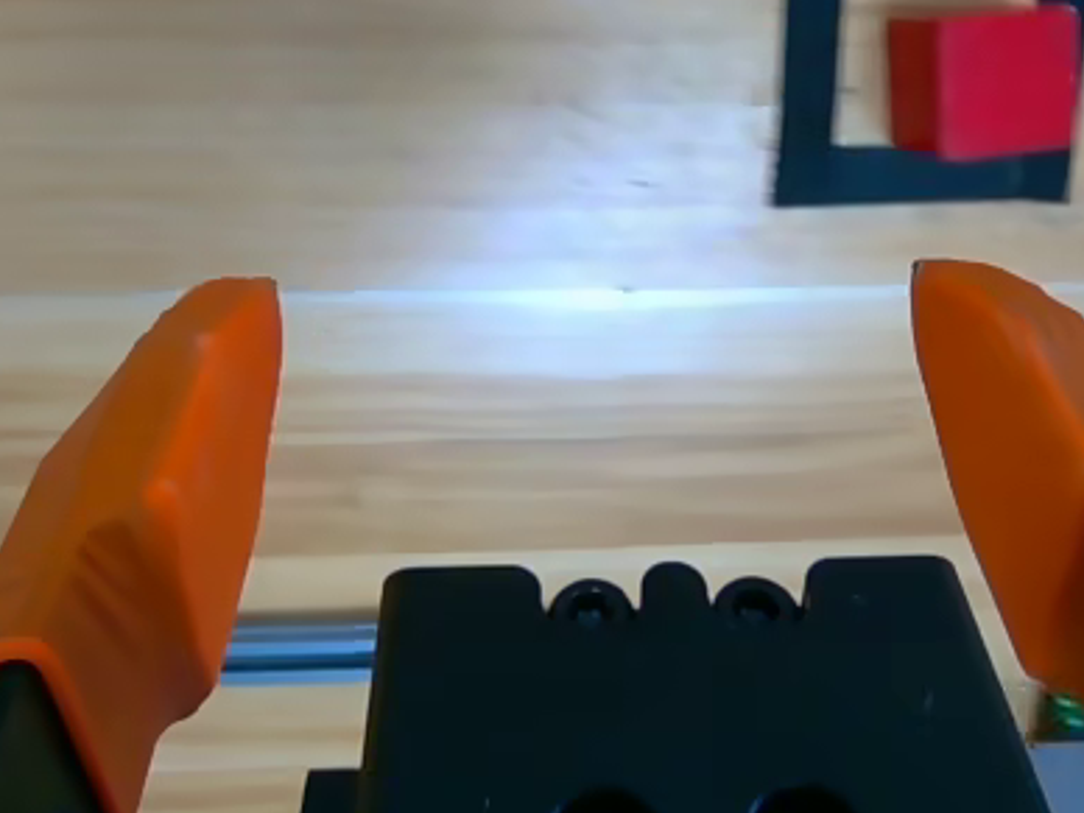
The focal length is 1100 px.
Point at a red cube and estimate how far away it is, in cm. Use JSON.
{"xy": [984, 85], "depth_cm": 30.9}
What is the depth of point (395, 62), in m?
0.335
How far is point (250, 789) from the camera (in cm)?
38.7
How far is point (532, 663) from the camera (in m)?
0.073
